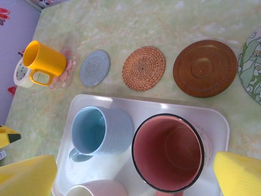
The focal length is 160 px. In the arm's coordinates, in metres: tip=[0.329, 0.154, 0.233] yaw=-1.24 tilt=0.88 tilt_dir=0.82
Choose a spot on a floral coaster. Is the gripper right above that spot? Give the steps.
Floral coaster: at (253, 66)
Where the gripper would land: (196, 152)
Gap right in the picture ≈ 0.105 m
Gap up in the picture ≈ 0.133 m
Picture right, in the arm's axes = (cos(yaw), sin(yaw)) = (cos(-1.24), sin(-1.24)) = (0.325, -0.946)
Picture up, in the arm's axes = (-sin(yaw), cos(yaw)) = (0.946, 0.325)
Move = gap right · picture right + gap up · picture up = 0.105 · (0.325, -0.946) + 0.133 · (0.946, 0.325) = (0.160, -0.056) m
Goal = tip + move = (0.329, 0.154) + (0.160, -0.056) = (0.489, 0.098) m
Length of the move = √(0.160² + (-0.056)²) = 0.170 m
Lined up (within 0.02 m)? 0.170 ≥ 0.02, so no
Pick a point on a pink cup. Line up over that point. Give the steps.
Pink cup: at (169, 153)
Where the gripper would land: (196, 152)
Gap right in the picture ≈ -0.047 m
Gap up in the picture ≈ -0.001 m
Picture right, in the arm's axes = (cos(yaw), sin(yaw)) = (cos(-1.24), sin(-1.24)) = (0.325, -0.946)
Picture up, in the arm's axes = (-sin(yaw), cos(yaw)) = (0.946, 0.325)
Move = gap right · picture right + gap up · picture up = -0.047 · (0.325, -0.946) + (-0.001) · (0.946, 0.325) = (-0.016, 0.044) m
Goal = tip + move = (0.329, 0.154) + (-0.016, 0.044) = (0.313, 0.198) m
Length of the move = √((-0.016)² + 0.044²) = 0.047 m
Lined up to begin with (within 0.02 m)? 0.047 ≥ 0.02, so no
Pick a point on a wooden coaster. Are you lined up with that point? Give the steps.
Wooden coaster: at (205, 68)
Where the gripper would land: (196, 152)
Gap right in the picture ≈ 0.035 m
Gap up in the picture ≈ 0.147 m
Picture right, in the arm's axes = (cos(yaw), sin(yaw)) = (cos(-1.24), sin(-1.24)) = (0.325, -0.946)
Picture up, in the arm's axes = (-sin(yaw), cos(yaw)) = (0.946, 0.325)
Move = gap right · picture right + gap up · picture up = 0.035 · (0.325, -0.946) + 0.147 · (0.946, 0.325) = (0.150, 0.015) m
Goal = tip + move = (0.329, 0.154) + (0.150, 0.015) = (0.479, 0.169) m
Length of the move = √(0.150² + 0.015²) = 0.151 m
Lined up (within 0.02 m)? 0.151 ≥ 0.02, so no
